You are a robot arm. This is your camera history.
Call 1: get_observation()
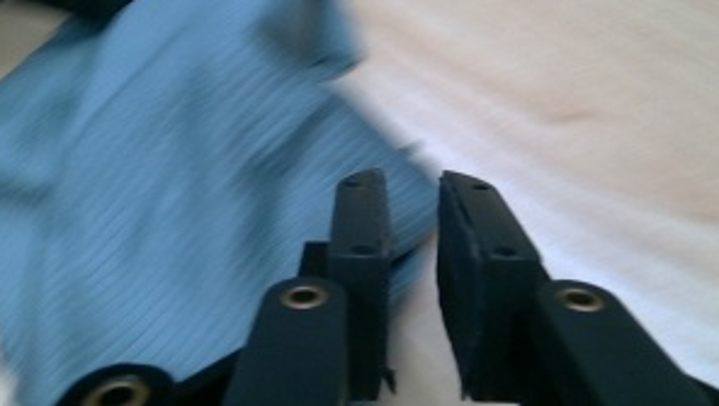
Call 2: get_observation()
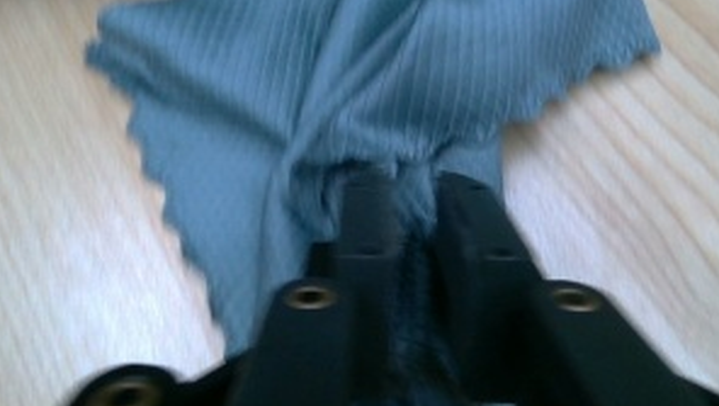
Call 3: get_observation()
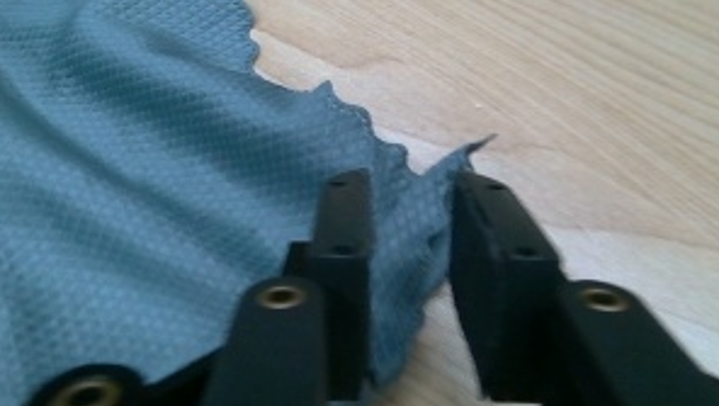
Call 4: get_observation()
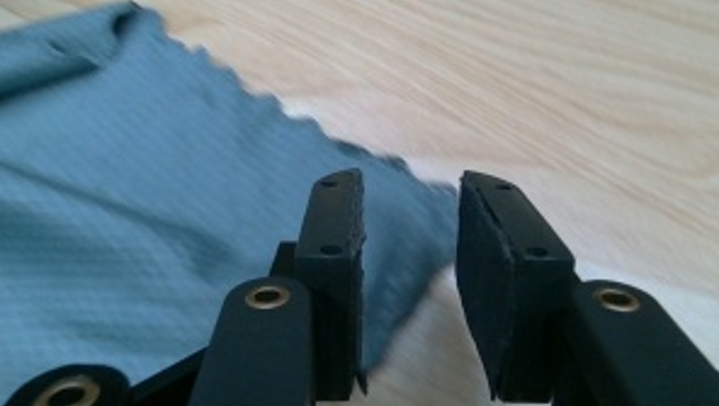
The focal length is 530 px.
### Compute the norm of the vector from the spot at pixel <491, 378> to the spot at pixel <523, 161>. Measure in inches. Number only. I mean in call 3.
3.4

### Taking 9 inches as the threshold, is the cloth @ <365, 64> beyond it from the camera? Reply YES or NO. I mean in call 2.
NO

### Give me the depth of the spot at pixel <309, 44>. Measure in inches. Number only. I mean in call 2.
5.4

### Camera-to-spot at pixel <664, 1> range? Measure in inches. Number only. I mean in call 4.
6.4

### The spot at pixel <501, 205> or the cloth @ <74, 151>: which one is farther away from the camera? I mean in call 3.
cloth @ <74, 151>

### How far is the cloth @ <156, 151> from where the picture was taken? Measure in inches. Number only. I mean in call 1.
5.6

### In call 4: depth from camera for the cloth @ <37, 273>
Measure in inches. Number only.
4.7

